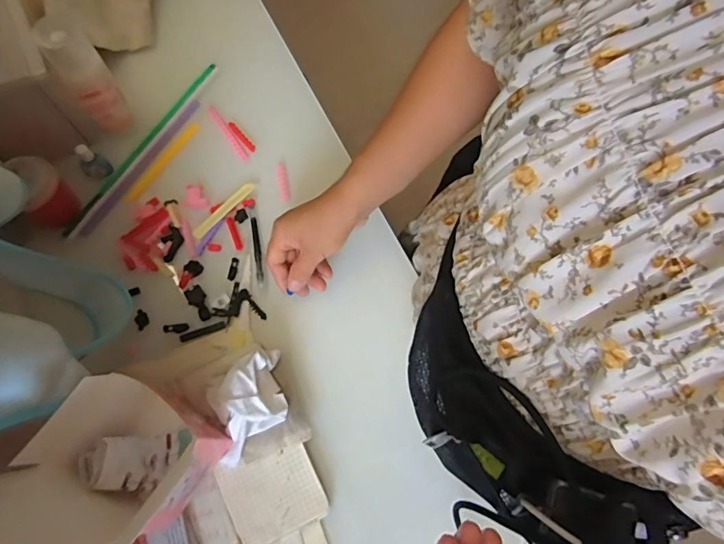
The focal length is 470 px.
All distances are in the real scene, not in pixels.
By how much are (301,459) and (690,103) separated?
0.41 meters

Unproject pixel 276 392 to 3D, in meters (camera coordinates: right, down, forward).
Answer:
(-0.082, 0.115, 0.448)

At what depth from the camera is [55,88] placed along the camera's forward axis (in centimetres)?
47.3

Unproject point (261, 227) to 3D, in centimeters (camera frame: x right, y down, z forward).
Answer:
(-11.8, -5.2, 54.1)

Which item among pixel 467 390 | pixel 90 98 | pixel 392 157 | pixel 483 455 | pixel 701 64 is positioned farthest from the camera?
pixel 90 98

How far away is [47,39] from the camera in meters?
0.44

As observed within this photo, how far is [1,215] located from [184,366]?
0.22 metres

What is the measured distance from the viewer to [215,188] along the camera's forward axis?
551mm

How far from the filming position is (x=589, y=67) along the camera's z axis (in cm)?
18.8

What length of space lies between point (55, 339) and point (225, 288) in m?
0.19

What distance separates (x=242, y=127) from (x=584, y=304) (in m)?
0.49

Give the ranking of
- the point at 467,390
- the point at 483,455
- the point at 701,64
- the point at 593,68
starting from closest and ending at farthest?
the point at 701,64 → the point at 593,68 → the point at 467,390 → the point at 483,455

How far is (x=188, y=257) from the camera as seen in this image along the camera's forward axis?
0.52 metres

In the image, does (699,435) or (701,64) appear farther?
(699,435)

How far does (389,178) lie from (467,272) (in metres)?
0.14

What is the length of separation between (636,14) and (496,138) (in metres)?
0.07

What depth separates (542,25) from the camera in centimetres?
21.0

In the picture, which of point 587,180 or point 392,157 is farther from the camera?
point 392,157

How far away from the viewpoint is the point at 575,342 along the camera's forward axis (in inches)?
8.26

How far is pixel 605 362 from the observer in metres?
0.20

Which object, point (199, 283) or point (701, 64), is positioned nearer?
point (701, 64)

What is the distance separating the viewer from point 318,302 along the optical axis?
52.6 cm

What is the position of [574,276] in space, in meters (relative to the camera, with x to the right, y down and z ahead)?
(0.091, 0.002, 0.207)
